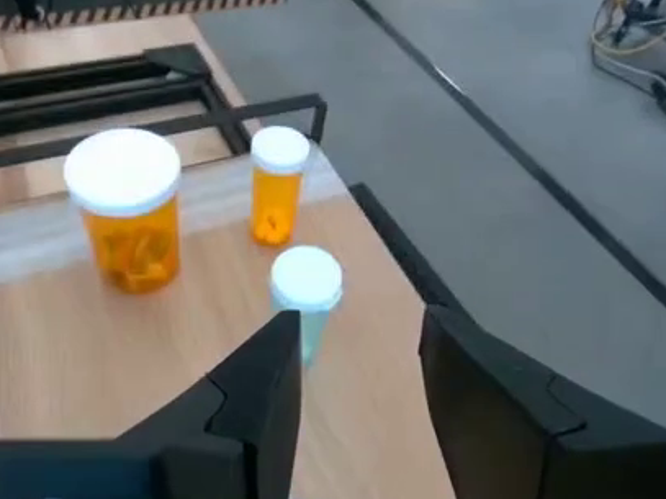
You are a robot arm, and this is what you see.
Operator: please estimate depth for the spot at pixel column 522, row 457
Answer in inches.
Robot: 2.5 in
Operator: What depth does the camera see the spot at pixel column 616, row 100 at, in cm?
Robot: 234.1 cm
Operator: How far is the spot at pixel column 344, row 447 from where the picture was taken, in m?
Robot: 0.220 m
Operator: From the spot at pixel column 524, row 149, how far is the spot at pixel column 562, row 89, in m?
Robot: 0.534 m
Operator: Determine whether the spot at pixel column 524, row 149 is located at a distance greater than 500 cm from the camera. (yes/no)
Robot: no
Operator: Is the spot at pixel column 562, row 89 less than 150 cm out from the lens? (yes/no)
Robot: no
